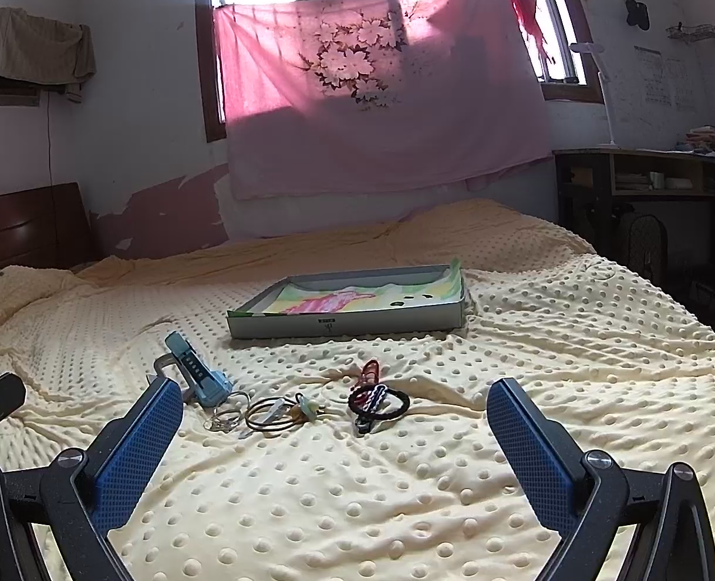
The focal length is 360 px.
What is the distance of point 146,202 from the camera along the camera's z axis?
1.535 metres

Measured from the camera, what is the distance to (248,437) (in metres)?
0.292

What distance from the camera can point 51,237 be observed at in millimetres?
1272

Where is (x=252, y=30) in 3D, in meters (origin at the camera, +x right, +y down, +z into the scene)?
(-0.446, -1.152, 1.248)

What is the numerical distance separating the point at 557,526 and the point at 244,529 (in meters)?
0.186

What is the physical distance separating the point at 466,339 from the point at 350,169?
1089 mm

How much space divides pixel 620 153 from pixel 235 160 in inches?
58.25

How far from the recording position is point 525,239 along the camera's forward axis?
30.84 inches

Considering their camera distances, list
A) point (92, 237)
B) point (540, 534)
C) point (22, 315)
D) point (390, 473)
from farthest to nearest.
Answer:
point (92, 237) → point (22, 315) → point (390, 473) → point (540, 534)

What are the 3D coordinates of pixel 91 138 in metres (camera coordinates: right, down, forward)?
(-1.430, -0.818, 1.435)

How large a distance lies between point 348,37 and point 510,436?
1.562m

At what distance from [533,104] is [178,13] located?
5.520 feet

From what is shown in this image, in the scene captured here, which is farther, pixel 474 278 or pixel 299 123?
pixel 299 123

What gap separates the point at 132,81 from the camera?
52.28 inches

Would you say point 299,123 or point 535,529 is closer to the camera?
point 535,529

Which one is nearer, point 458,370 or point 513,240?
point 458,370

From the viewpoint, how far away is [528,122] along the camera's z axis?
1.192m

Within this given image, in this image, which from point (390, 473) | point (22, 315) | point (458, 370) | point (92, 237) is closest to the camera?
point (390, 473)

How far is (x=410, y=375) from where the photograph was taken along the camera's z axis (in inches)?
13.79

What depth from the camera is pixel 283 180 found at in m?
1.413

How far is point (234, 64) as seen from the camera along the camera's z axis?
129.9cm

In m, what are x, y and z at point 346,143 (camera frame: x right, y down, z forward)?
(-0.039, -0.577, 1.341)

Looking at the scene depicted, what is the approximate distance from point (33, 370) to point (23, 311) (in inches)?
22.31
